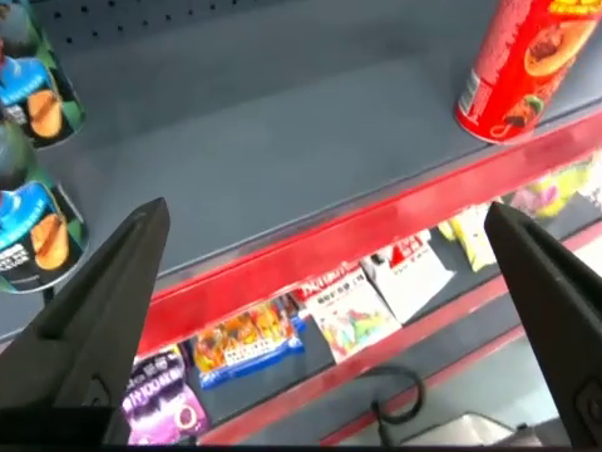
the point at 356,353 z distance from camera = 0.652 m
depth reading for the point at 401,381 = 1.019 m
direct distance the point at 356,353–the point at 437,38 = 0.457 m
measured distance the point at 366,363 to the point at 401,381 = 0.401 m
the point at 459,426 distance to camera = 0.874 m
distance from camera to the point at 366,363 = 0.678 m
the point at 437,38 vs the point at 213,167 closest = The point at 213,167
